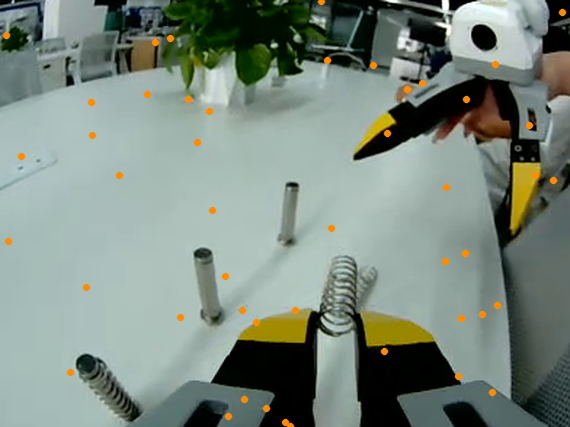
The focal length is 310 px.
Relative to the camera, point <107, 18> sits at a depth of two hundred sixty-four centimetres.
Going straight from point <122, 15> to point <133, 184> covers three hundred seventy-nine centimetres.
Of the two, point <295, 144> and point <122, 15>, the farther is point <122, 15>.
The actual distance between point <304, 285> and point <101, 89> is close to eighty-eight centimetres.
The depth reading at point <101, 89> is seventy-six centimetres.
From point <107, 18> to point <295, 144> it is three hundred seventy-two centimetres.
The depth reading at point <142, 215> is twenty-nine centimetres.
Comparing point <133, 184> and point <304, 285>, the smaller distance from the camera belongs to point <304, 285>.
